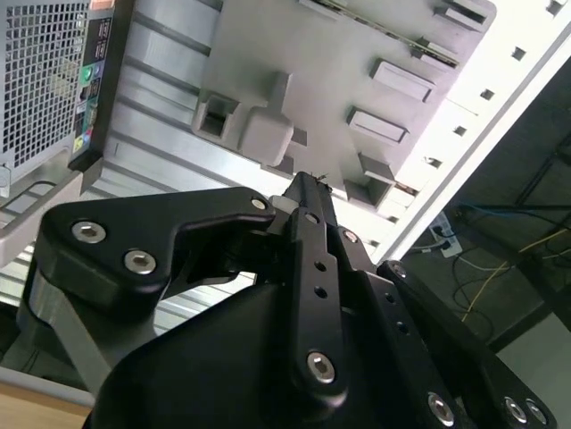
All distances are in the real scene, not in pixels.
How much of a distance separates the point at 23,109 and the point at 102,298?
233 millimetres

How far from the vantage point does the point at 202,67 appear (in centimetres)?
33.2

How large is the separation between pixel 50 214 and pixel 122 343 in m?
0.030

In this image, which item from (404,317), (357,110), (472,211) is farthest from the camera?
(472,211)

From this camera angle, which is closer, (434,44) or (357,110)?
(434,44)

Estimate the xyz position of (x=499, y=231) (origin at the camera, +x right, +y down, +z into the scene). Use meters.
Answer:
(0.831, 0.071, 1.353)

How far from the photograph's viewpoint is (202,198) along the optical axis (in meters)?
0.101

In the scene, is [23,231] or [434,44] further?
[434,44]

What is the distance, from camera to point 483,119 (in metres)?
0.349

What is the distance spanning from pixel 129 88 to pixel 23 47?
0.138 metres

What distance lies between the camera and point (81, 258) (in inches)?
2.60

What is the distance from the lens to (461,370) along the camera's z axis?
9.3cm

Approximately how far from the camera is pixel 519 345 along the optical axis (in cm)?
163.5

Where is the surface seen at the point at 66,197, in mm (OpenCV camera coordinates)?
(-198, -13, 319)

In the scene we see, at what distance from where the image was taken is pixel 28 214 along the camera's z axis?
0.878ft

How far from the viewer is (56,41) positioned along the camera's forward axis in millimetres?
237

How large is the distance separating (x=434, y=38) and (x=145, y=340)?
334mm

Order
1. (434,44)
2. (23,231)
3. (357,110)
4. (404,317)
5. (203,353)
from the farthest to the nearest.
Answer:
(357,110), (434,44), (23,231), (404,317), (203,353)

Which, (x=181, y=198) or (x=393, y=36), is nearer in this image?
(x=181, y=198)

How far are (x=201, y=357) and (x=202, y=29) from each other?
1.052ft

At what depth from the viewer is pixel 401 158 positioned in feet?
1.201

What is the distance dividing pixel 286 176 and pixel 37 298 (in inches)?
10.98

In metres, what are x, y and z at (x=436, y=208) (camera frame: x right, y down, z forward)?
(0.174, -0.004, 0.402)
